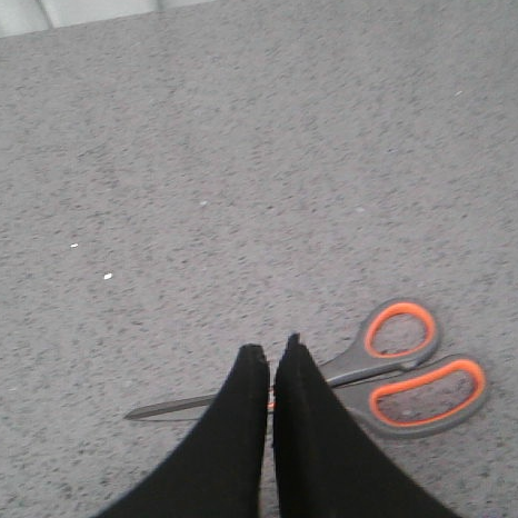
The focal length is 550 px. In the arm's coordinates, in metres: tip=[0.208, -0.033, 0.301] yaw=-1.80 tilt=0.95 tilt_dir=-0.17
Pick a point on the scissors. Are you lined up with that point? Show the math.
Scissors: pixel (358, 378)
Spot straight below the gripper: (287, 511)
Gap right in the picture ≈ 0.040 m
Gap up in the picture ≈ 0.066 m
Picture right, in the arm's axes = (cos(yaw), sin(yaw)) = (cos(-1.80), sin(-1.80)) = (-0.227, -0.974)
Picture up, in the arm's axes = (-sin(yaw), cos(yaw)) = (0.974, -0.227)
Move = gap right × picture right + gap up × picture up = 0.040 × (-0.227, -0.974) + 0.066 × (0.974, -0.227) = (0.055, -0.054) m
New position = tip + move = (0.208, -0.033) + (0.055, -0.054) = (0.263, -0.087) m
Distance to move = √(0.055² + (-0.054)²) = 0.077 m
Lined up (within 0.02 m)? 0.077 ≥ 0.02, so no
